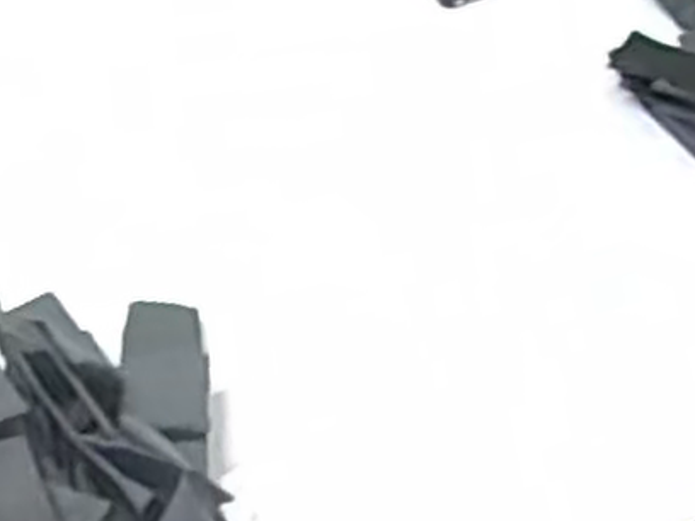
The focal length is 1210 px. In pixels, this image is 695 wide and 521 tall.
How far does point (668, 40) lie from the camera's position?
91.0 cm

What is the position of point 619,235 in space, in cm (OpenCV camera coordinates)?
(18.4, -1.7, 81.5)

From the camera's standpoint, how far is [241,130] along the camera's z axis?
86.6cm

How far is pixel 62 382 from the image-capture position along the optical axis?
609 mm

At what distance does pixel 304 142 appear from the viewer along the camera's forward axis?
0.864 metres

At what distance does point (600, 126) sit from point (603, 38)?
88 millimetres

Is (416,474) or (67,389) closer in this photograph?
(67,389)

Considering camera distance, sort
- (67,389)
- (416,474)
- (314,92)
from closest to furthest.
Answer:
1. (67,389)
2. (416,474)
3. (314,92)

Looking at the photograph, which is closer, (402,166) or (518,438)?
(518,438)

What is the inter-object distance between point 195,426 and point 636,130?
396 mm

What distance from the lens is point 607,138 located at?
846 mm

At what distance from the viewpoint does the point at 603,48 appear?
888mm

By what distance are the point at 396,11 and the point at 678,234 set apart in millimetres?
291

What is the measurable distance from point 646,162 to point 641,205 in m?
0.033

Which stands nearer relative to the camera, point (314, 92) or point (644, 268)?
point (644, 268)

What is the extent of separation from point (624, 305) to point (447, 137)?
0.176m

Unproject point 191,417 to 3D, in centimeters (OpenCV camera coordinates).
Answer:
(-8.1, 8.2, 63.4)

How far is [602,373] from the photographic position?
2.558 feet

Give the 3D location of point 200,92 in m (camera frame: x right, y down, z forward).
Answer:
(-0.108, -0.124, 0.888)

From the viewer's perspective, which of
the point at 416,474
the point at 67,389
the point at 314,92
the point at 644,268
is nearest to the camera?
the point at 67,389

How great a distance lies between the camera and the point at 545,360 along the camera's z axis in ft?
2.591

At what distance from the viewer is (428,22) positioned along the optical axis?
93.3 centimetres

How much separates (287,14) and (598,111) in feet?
0.852
